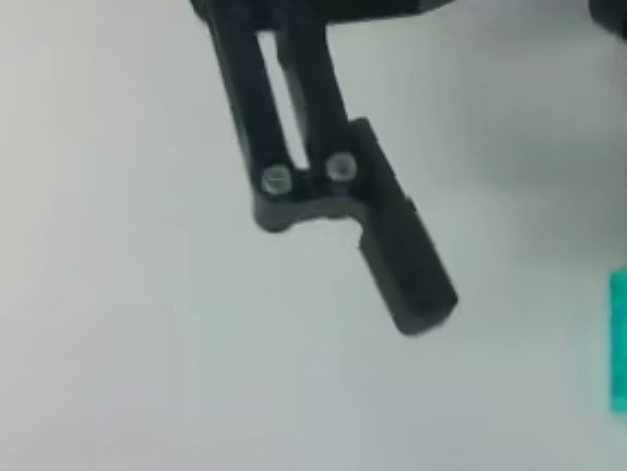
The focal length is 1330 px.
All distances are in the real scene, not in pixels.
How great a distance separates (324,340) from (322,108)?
106 millimetres

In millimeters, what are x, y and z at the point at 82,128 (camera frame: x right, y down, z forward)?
(-59, -27, 354)

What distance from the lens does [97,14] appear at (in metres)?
0.370

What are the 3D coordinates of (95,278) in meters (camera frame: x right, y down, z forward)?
(-0.053, 0.011, 0.333)

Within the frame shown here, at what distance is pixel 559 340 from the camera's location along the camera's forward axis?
0.306 metres

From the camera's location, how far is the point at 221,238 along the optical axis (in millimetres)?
333

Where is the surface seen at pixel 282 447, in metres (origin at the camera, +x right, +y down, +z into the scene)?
(-0.007, 0.048, 0.305)

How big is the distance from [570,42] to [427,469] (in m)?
0.120

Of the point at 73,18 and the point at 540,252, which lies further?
the point at 73,18

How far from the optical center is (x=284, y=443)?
0.305 m

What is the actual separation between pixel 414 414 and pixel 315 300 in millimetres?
38

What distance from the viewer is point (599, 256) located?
1.031ft

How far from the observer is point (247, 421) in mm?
309

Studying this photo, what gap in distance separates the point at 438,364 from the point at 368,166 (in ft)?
0.331

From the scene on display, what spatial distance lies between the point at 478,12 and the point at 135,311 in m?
0.118

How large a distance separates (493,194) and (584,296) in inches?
1.38

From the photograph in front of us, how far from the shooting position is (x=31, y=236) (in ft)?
1.118

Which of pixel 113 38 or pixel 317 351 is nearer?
pixel 317 351

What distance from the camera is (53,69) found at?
0.364 m

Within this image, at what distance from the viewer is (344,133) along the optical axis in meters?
0.219
